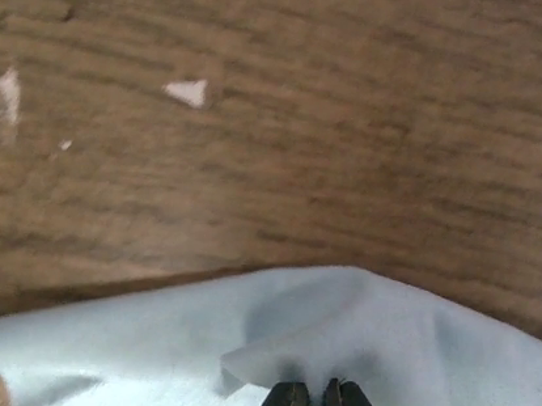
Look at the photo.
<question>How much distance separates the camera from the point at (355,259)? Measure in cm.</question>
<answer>11.0 cm</answer>
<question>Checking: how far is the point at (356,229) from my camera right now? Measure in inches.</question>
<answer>4.3 in</answer>
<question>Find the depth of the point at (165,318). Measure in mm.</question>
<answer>110 mm</answer>
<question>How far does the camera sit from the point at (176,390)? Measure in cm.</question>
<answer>11.5 cm</answer>
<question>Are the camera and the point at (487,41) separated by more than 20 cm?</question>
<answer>No</answer>
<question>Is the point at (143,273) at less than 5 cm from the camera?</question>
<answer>No</answer>
